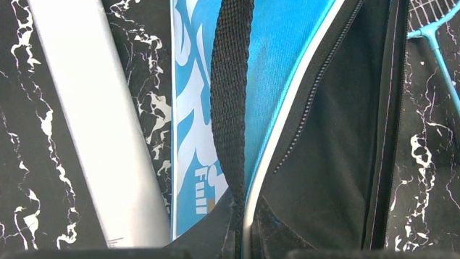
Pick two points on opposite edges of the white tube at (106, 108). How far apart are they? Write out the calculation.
True size ≈ 6.3 cm
Endpoints: (67, 121), (131, 100)
Size in the image = √((131 - 67)² + (121 - 100)²) = 67 px
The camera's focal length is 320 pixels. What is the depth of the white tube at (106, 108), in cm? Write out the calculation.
Depth = focal length · true size / size in the image = 320 · 6.3 / 67 = 30.1 cm
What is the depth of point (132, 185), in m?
0.312
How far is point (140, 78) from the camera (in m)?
0.354
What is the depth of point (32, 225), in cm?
34.3
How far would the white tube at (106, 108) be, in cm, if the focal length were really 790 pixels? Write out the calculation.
Depth = focal length · true size / size in the image = 790 · 6.3 / 67 = 74.3 cm
